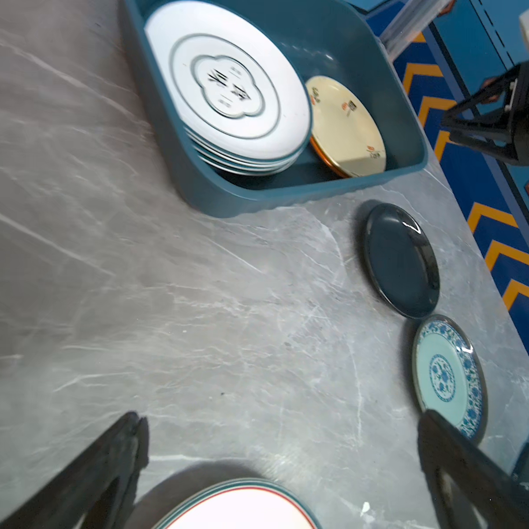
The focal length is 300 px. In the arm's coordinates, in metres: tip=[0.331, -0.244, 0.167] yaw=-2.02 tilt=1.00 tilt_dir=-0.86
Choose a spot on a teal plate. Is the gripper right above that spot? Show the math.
Teal plate: at (449, 382)
Spot straight below the gripper: (166, 415)
Gap right in the picture ≈ 0.359 m
Gap up in the picture ≈ 0.027 m
Picture right, in the arm's axes = (cos(yaw), sin(yaw)) = (cos(-2.02), sin(-2.02)) = (-0.434, -0.901)
Picture up, in the arm's axes = (-sin(yaw), cos(yaw)) = (0.901, -0.434)
Move = gap right · picture right + gap up · picture up = 0.359 · (-0.434, -0.901) + 0.027 · (0.901, -0.434) = (-0.131, -0.335) m
Goal = tip + move = (0.331, -0.244) + (-0.131, -0.335) = (0.200, -0.579) m
Length of the move = √((-0.131)² + (-0.335)²) = 0.360 m
Lined up (within 0.02 m)? 0.360 ≥ 0.02, so no
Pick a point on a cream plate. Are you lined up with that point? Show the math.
Cream plate: at (346, 135)
Spot straight below the gripper: (166, 415)
Gap right in the picture ≈ 0.193 m
Gap up in the picture ≈ 0.330 m
Picture right, in the arm's axes = (cos(yaw), sin(yaw)) = (cos(-2.02), sin(-2.02)) = (-0.434, -0.901)
Picture up, in the arm's axes = (-sin(yaw), cos(yaw)) = (0.901, -0.434)
Move = gap right · picture right + gap up · picture up = 0.193 · (-0.434, -0.901) + 0.330 · (0.901, -0.434) = (0.214, -0.317) m
Goal = tip + move = (0.331, -0.244) + (0.214, -0.317) = (0.545, -0.561) m
Length of the move = √(0.214² + (-0.317)²) = 0.382 m
Lined up (within 0.02 m)? 0.382 ≥ 0.02, so no
